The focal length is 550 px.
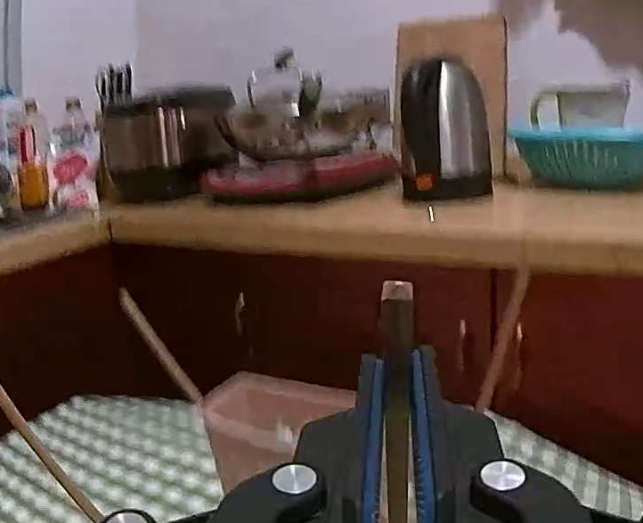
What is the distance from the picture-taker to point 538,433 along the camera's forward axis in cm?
65.6

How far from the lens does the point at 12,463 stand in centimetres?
53.0

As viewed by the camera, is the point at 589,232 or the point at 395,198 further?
the point at 395,198

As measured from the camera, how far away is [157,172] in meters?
1.07

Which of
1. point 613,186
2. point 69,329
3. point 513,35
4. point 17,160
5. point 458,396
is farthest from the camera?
point 17,160

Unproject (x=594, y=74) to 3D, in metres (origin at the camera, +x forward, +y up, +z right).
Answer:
(0.982, 0.388, 0.558)

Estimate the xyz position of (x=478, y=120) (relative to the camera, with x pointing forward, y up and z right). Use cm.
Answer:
(80.3, 21.8, 24.1)

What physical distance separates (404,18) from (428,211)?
0.63 m

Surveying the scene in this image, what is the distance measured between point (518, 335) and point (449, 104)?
14.19 inches

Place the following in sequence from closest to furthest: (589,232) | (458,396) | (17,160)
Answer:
1. (589,232)
2. (458,396)
3. (17,160)

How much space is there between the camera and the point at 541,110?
2.918 ft

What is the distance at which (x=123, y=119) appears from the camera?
106.2cm

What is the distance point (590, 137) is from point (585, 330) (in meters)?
0.34

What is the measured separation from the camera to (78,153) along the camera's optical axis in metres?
1.21

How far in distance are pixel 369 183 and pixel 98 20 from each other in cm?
112.7

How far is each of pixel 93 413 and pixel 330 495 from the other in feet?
2.17

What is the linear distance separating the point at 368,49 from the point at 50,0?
3.215 ft

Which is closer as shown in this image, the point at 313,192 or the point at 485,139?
the point at 485,139

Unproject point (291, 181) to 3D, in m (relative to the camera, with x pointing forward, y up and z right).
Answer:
(0.897, 0.131, -0.050)

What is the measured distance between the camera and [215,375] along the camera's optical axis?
37.22 inches

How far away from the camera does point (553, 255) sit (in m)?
0.57

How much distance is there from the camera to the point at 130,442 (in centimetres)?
58.0
